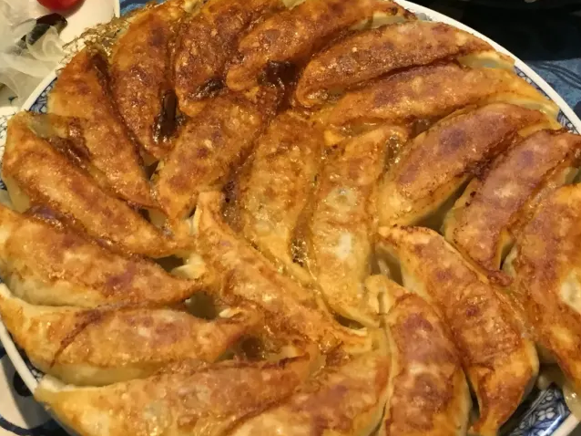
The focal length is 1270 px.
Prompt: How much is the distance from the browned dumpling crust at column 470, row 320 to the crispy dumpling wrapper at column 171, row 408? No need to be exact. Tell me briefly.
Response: ~10 cm

